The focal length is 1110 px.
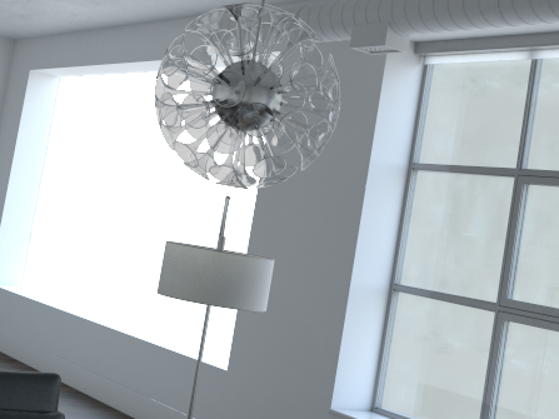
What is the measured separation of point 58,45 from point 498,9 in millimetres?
6756

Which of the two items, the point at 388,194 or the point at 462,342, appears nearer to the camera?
the point at 388,194

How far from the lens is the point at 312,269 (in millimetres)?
7217

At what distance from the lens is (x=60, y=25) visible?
10536 mm

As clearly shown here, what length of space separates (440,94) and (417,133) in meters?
9.42

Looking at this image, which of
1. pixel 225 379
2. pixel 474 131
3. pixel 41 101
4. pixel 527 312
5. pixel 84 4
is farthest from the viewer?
pixel 474 131

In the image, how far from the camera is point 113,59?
10035 mm

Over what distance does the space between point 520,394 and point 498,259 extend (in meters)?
1.95

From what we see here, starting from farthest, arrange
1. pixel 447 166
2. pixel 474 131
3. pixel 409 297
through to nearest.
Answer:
1. pixel 474 131
2. pixel 409 297
3. pixel 447 166

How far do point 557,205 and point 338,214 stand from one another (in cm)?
1052

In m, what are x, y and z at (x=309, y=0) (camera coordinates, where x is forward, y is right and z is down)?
(7.68, 0.21, -1.46)

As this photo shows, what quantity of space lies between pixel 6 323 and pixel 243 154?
26.8ft

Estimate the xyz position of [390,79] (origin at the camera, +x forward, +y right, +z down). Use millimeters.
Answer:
(6964, 699, -819)

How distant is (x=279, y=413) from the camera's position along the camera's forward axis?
7271mm

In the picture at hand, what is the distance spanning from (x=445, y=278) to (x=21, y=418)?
1025 centimetres

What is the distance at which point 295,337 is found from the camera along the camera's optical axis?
7.25 meters

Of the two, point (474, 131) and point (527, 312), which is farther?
point (474, 131)

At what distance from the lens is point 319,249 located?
23.6 ft

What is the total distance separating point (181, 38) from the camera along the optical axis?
10.9ft

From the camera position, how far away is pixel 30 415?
5325mm

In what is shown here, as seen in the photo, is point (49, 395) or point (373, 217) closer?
point (49, 395)

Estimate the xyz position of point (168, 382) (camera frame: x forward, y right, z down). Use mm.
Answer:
(8416, -838, 1288)

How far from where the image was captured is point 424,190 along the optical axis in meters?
15.4
